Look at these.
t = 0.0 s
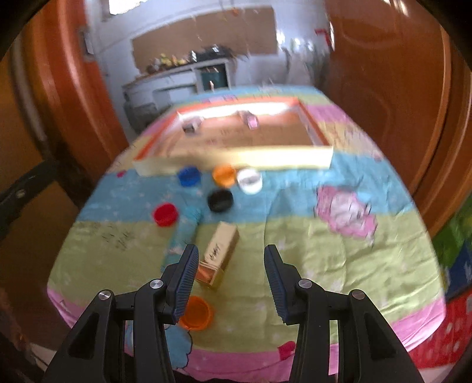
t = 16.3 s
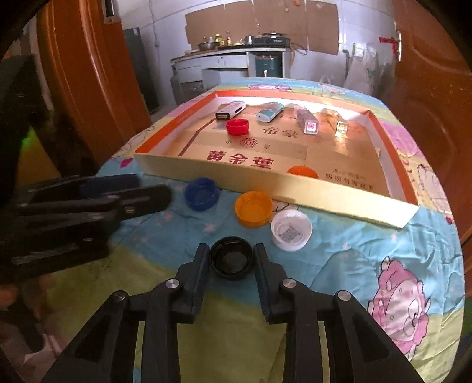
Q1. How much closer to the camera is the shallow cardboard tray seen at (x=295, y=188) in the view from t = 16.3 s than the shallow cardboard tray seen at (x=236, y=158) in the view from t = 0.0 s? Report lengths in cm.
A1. 9.9 cm

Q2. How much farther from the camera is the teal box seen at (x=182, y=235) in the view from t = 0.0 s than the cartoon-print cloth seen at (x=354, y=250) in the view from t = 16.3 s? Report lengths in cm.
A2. 6.5 cm

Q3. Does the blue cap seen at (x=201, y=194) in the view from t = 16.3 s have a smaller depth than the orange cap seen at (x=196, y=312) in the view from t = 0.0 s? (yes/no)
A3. No

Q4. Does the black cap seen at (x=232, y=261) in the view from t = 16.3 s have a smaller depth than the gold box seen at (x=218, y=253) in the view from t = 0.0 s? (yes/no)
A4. Yes

